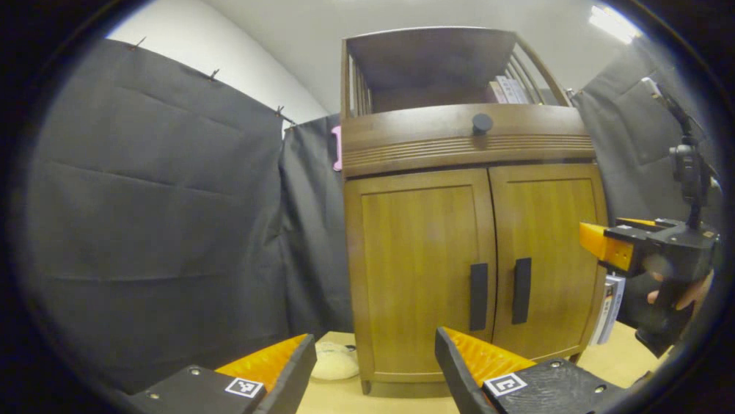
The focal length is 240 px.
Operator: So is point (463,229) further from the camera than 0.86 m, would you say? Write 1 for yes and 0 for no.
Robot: 0
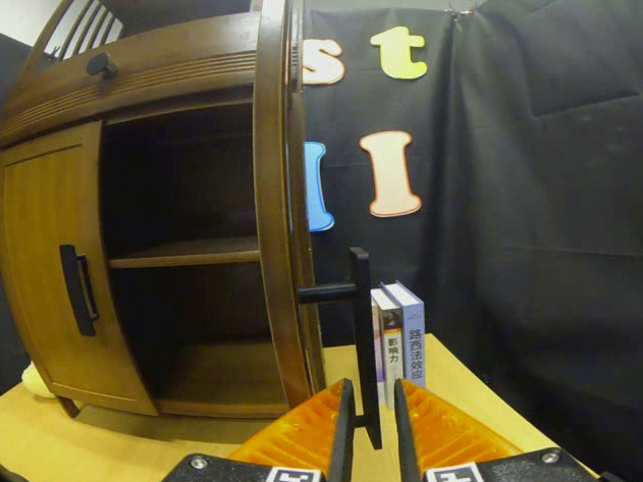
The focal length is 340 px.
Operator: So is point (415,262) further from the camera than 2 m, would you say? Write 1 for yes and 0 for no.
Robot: 0
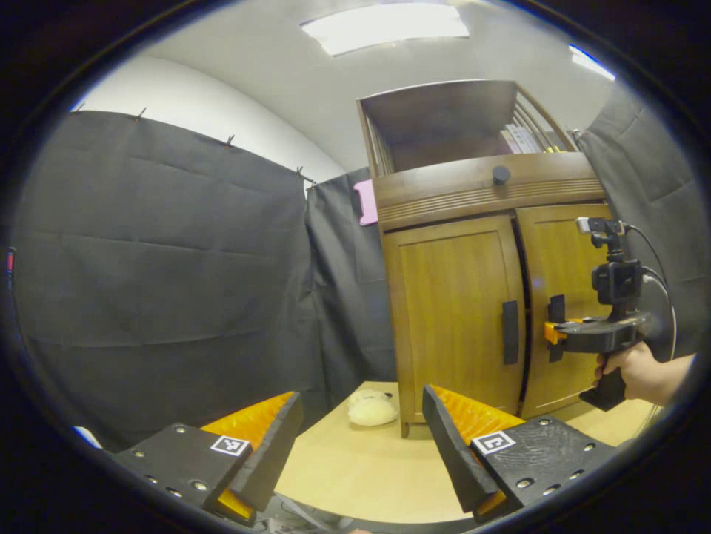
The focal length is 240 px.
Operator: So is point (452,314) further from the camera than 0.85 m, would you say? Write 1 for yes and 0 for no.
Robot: 0
